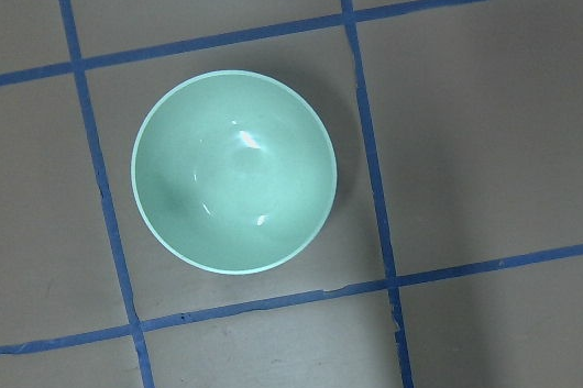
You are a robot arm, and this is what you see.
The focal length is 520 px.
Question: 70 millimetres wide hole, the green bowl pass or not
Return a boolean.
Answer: False

